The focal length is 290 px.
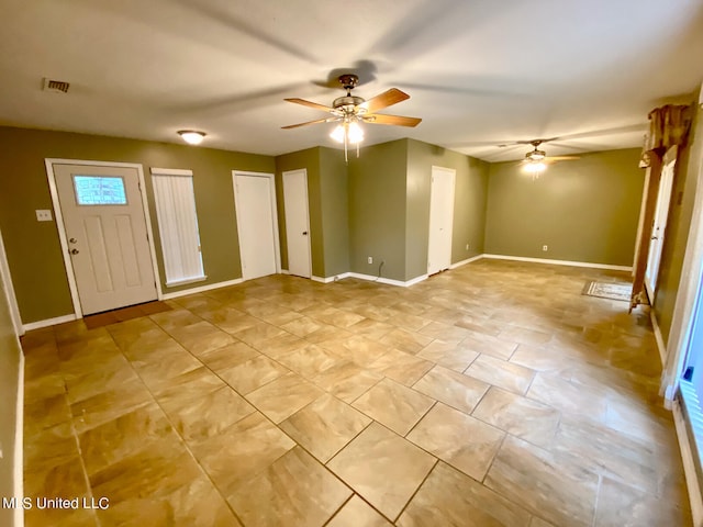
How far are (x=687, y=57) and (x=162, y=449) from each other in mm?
4361

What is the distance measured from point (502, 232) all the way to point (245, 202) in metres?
5.96

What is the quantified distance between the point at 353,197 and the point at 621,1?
13.7 ft

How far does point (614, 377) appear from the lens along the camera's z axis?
2.33 meters

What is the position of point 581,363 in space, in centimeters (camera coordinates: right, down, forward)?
(202, 88, 253)

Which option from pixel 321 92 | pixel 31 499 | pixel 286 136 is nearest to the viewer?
pixel 31 499

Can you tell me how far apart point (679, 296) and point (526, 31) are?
6.51 ft

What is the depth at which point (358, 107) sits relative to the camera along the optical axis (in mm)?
2512

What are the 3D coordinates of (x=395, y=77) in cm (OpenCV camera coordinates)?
(36, -150, 232)

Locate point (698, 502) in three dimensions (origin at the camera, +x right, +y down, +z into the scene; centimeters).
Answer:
(155, 107, 129)

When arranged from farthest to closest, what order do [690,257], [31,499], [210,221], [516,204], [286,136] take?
[516,204], [210,221], [286,136], [690,257], [31,499]

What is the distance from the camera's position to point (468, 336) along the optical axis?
121 inches

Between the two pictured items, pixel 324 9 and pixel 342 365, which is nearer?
pixel 324 9

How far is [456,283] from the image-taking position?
16.5 ft

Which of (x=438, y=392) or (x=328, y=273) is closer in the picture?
(x=438, y=392)

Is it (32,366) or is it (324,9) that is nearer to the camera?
(324,9)

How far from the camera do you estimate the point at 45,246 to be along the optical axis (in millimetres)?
3555

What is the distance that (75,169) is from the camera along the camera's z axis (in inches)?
144

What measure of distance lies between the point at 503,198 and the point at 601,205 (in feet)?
6.03

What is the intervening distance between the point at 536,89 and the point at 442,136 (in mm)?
1827

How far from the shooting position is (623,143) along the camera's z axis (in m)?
5.00

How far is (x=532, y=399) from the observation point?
2.10 metres

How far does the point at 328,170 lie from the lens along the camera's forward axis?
510 cm
